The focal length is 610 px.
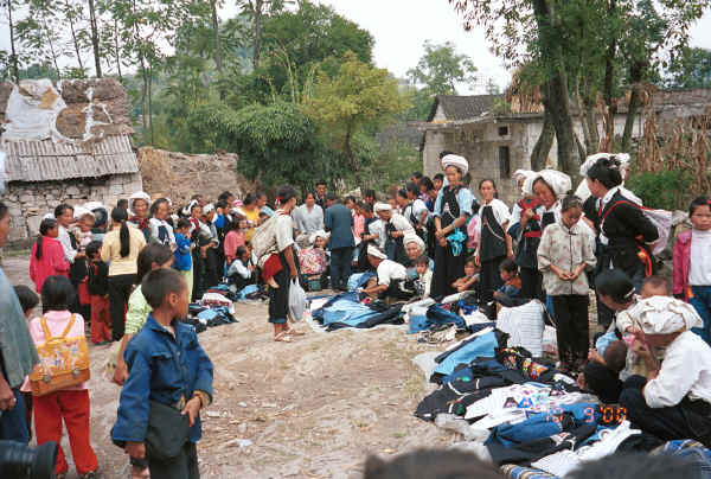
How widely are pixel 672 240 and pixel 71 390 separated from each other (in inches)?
289

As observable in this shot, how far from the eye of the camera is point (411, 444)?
438 centimetres

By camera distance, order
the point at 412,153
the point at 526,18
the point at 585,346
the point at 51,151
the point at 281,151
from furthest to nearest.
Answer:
the point at 412,153 → the point at 281,151 → the point at 51,151 → the point at 526,18 → the point at 585,346

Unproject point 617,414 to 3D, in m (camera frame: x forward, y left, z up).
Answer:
(3.96, -1.70, -1.13)

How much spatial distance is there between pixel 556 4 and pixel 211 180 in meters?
12.3

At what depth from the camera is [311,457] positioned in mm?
4340

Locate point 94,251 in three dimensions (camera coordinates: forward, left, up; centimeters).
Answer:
(760, 324, -15)

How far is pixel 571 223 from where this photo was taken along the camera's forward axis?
526cm

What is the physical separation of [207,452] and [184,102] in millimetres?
28677

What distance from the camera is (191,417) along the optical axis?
3053 mm

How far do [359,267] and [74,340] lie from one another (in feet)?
23.1

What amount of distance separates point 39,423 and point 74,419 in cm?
21

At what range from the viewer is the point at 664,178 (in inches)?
346

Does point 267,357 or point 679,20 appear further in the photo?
point 679,20

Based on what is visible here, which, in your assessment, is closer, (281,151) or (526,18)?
(526,18)

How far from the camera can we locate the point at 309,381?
593 centimetres

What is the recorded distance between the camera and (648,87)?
466 inches

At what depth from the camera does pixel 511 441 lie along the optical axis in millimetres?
4055

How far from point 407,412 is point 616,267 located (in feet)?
6.94

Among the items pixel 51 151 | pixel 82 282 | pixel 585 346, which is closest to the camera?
pixel 585 346

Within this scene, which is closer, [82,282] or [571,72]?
[82,282]

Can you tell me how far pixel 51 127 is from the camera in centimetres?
1619

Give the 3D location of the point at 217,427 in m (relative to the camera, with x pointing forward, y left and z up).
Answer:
(5.12, 1.15, -1.57)
